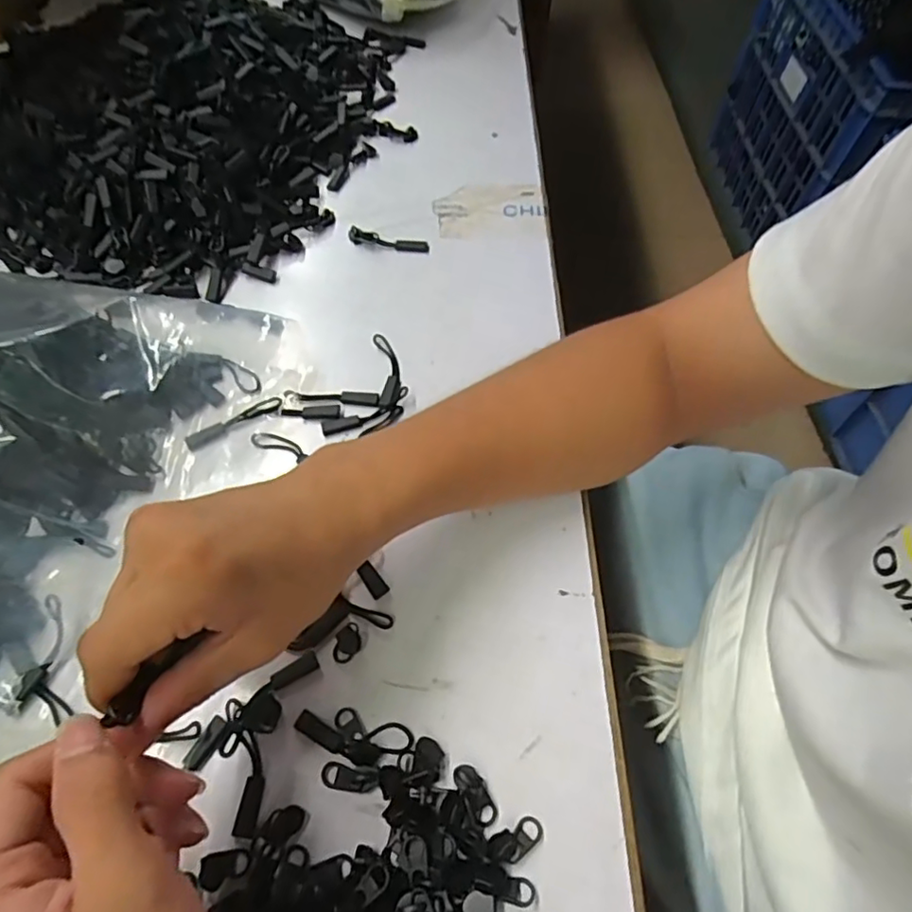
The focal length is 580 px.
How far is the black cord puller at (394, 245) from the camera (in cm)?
43.8
